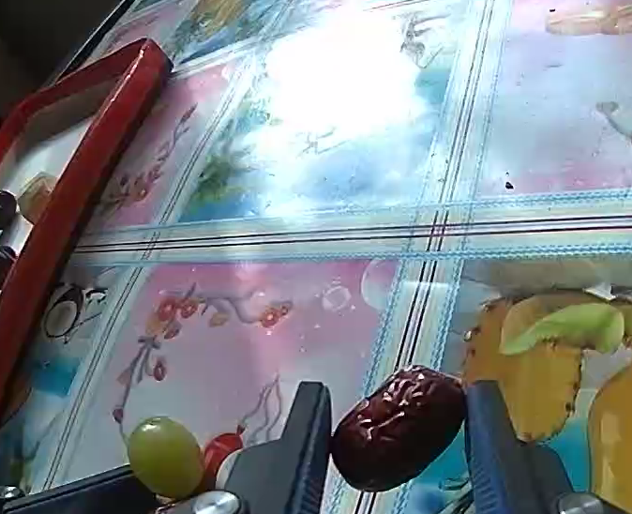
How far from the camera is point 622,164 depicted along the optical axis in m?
0.164

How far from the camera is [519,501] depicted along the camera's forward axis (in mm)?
78

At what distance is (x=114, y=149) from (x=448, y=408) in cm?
29.0

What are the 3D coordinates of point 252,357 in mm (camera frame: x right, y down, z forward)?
(-22, 35, 197)

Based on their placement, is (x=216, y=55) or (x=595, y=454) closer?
(x=595, y=454)

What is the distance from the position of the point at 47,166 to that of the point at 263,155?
241mm

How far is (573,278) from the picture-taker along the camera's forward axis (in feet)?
0.499

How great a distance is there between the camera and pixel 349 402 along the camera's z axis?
6.57 inches

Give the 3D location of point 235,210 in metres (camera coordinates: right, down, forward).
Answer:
(-0.035, -0.020, 0.251)

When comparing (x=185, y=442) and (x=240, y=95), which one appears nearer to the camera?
(x=185, y=442)

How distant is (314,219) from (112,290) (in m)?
0.112

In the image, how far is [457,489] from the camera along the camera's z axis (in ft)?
0.442

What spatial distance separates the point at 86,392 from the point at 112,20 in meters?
0.509

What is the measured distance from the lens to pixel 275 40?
33.4cm

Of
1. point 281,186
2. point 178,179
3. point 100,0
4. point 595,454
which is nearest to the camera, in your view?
point 595,454

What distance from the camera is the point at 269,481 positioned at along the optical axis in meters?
0.088

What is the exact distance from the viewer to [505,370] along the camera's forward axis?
0.148 m

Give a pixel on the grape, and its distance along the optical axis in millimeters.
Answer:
(164,456), 166 millimeters
